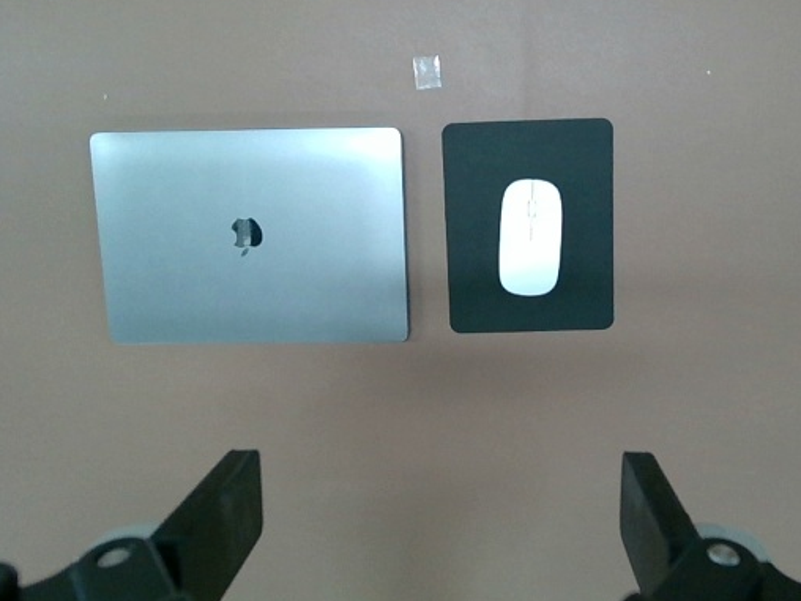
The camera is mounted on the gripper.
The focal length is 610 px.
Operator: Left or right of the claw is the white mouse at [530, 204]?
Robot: Right
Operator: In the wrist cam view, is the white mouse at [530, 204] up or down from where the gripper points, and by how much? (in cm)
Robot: Up by 5.5 centimeters
